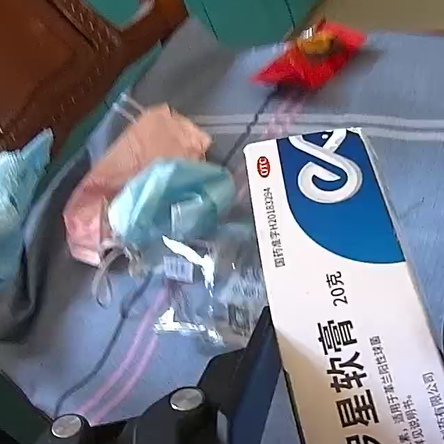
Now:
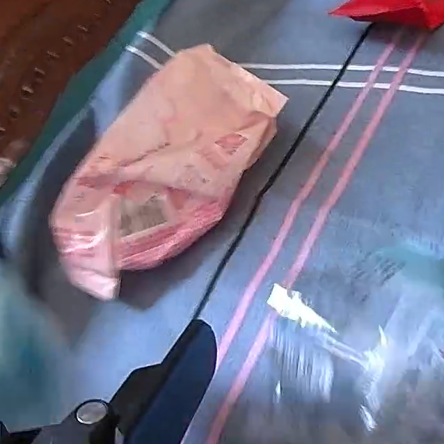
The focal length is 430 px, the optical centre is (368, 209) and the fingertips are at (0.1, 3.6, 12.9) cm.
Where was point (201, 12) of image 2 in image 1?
[163, 80]
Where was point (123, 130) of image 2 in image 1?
[111, 159]
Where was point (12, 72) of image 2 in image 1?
[34, 119]
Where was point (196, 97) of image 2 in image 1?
[156, 140]
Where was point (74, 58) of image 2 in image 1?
[76, 112]
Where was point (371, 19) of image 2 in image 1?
[276, 83]
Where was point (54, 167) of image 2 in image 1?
[59, 190]
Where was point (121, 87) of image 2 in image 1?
[107, 134]
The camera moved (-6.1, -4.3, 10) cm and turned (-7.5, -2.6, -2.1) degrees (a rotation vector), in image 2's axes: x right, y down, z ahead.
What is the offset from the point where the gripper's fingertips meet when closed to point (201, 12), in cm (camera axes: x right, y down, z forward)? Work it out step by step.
In image 1: (163, 80)
Lens distortion: too large to triangulate
Depth by eye ≈ 27.8 cm
Right of the camera ≈ -12.4 cm
Down from the camera ≈ -14.6 cm
Offset = (right, down, depth) - fingertips = (-12.4, -14.6, 27.8) - (0.1, 3.6, 12.9) = (-12.5, -18.2, 14.9) cm
Between the fingers? no
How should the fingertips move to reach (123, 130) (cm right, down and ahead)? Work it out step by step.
In image 1: (111, 159)
Lens distortion: too large to triangulate
Depth by eye ≈ 17.2 cm
Right of the camera ≈ -11.2 cm
Down from the camera ≈ -3.6 cm
Offset = (right, down, depth) - fingertips = (-11.2, -3.6, 17.2) - (0.1, 3.6, 12.9) = (-11.3, -7.2, 4.3) cm
Between the fingers? no
